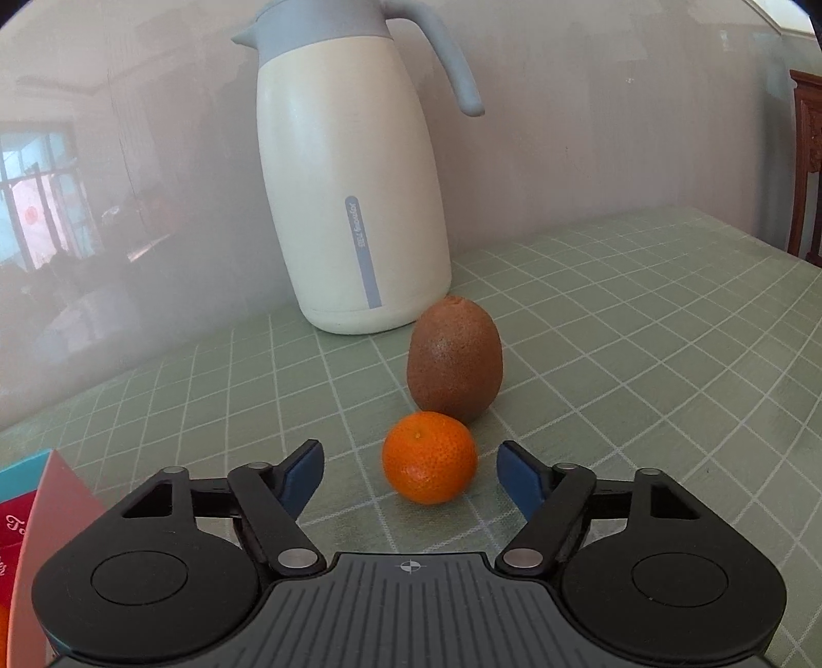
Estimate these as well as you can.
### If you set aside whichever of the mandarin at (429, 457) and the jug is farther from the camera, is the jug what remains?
No.

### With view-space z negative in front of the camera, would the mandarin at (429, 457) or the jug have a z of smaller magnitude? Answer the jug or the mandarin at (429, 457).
The mandarin.

